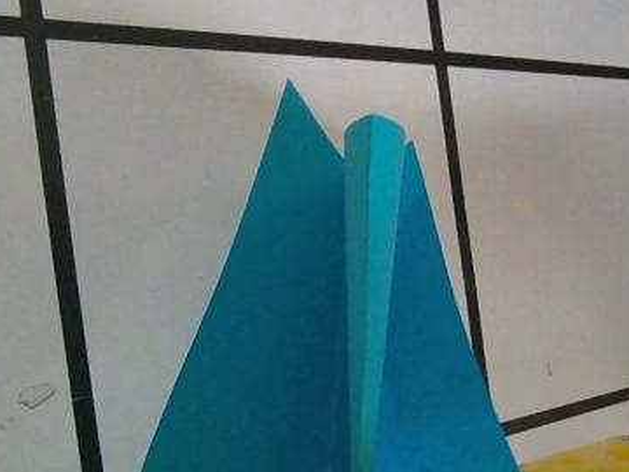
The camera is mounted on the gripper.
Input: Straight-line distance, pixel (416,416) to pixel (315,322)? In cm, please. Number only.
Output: 2
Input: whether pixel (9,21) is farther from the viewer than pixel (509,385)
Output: No
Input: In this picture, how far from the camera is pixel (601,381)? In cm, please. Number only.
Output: 20
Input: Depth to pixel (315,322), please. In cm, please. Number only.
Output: 10
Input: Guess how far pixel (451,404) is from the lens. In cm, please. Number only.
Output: 10
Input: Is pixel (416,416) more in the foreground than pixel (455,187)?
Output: Yes
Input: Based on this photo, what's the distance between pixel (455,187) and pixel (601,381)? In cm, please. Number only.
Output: 8
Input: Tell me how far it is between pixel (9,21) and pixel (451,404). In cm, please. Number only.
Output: 11
